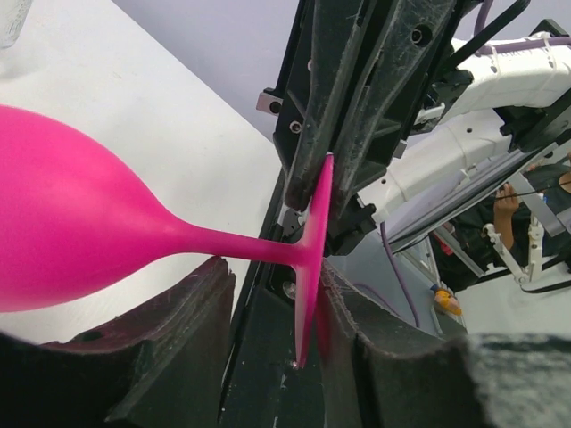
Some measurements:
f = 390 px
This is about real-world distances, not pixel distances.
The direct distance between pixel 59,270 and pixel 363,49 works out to 0.137 m.
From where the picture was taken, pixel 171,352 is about 0.070 m away.
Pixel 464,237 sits 1.487 m from the camera.
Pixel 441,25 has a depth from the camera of 0.152 m.
